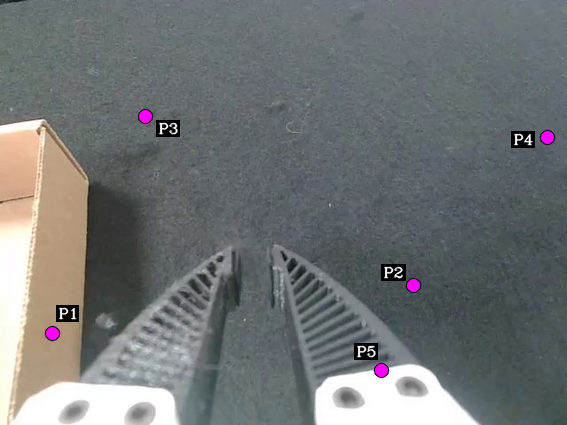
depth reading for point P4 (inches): 9.3
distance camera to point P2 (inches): 7.7
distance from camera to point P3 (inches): 10.5
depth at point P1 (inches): 6.5
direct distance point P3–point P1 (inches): 5.9
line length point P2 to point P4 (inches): 5.1
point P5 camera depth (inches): 3.3
